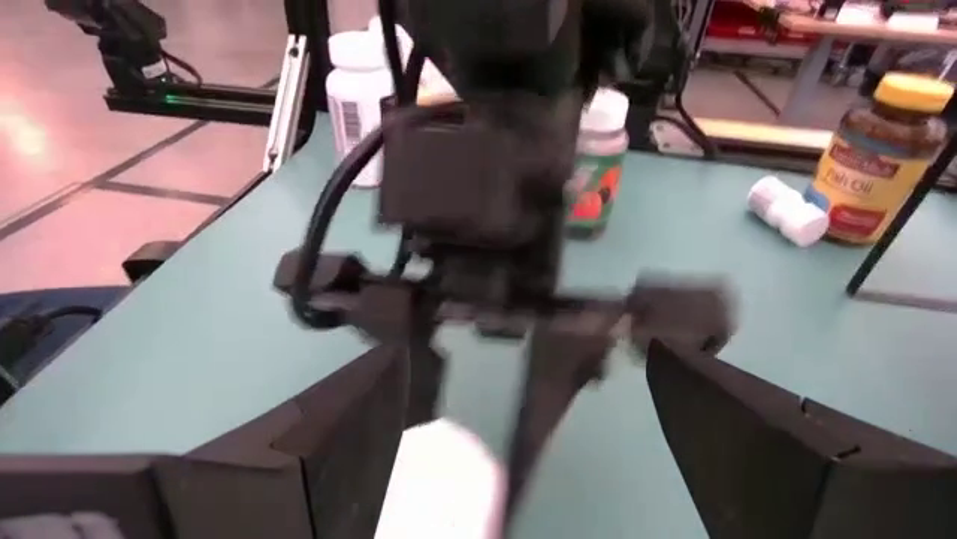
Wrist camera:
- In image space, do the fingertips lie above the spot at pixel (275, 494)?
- Yes.
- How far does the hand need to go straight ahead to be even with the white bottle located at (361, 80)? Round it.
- Estimated 35 cm.
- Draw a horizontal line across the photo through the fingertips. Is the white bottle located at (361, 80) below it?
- No.
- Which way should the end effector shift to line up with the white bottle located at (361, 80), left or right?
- It's left for the white bottle located at (361, 80).
